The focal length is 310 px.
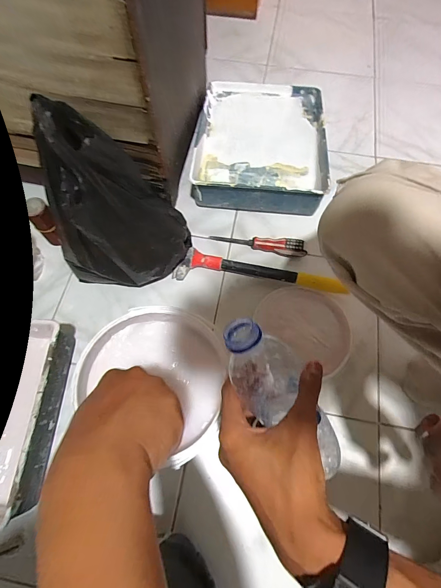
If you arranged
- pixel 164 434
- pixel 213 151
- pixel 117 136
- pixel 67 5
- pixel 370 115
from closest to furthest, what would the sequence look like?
pixel 164 434 < pixel 67 5 < pixel 117 136 < pixel 213 151 < pixel 370 115

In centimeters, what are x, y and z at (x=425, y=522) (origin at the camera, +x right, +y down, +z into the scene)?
(31.6, 35.3, 47.4)

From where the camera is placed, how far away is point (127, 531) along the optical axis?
168 mm

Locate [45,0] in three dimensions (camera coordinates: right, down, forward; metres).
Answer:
(-0.193, -0.323, 0.338)

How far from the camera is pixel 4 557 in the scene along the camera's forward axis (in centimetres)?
44.3

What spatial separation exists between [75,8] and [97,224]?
0.24 metres

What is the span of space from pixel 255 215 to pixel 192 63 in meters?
0.35

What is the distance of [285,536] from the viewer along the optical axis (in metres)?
0.20

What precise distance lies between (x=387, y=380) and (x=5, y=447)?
65.0 cm

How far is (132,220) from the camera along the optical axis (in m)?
0.49

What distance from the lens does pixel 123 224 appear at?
1.571 ft

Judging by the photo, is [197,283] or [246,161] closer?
[197,283]

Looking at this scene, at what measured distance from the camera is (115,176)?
1.508 feet

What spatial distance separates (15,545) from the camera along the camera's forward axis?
1.465ft

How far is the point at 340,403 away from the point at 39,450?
48.4cm

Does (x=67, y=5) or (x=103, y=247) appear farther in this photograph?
(x=103, y=247)

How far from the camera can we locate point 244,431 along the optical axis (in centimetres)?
25.1

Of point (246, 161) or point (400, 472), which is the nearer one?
point (400, 472)

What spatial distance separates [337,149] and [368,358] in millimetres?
516

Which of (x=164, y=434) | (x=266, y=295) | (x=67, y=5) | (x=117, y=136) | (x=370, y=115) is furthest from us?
(x=370, y=115)

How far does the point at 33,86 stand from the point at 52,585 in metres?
0.54

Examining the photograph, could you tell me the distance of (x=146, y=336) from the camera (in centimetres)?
42.1

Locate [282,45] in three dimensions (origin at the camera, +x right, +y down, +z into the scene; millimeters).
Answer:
(191, -769, 948)
